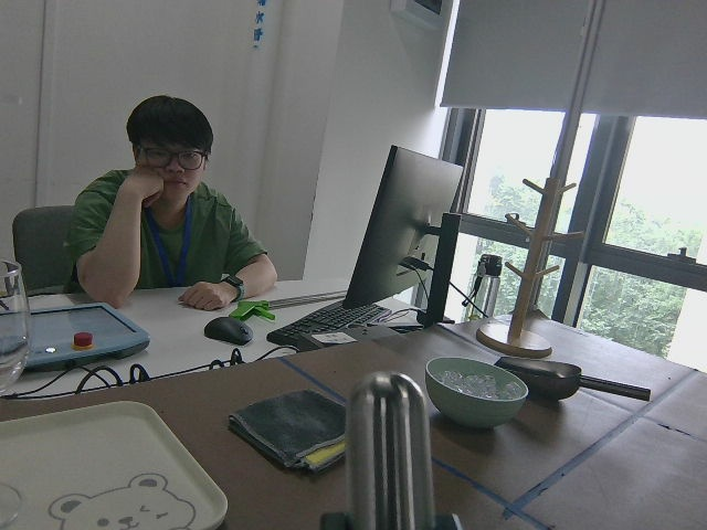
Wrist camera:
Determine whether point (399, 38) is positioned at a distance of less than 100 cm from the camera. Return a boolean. False
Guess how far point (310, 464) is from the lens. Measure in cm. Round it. About 51 cm.
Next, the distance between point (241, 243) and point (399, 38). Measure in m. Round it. About 1.47 m.
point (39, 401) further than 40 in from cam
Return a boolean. False
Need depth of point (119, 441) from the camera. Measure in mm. About 506 mm.
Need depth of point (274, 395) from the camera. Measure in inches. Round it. About 26 in.
